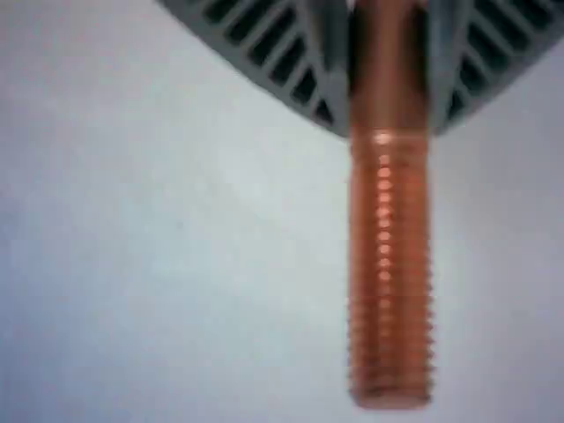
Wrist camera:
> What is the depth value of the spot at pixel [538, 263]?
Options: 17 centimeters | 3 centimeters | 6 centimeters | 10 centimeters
17 centimeters
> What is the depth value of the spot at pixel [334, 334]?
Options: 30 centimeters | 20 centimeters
20 centimeters
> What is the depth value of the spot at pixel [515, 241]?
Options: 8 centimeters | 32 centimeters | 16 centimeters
16 centimeters
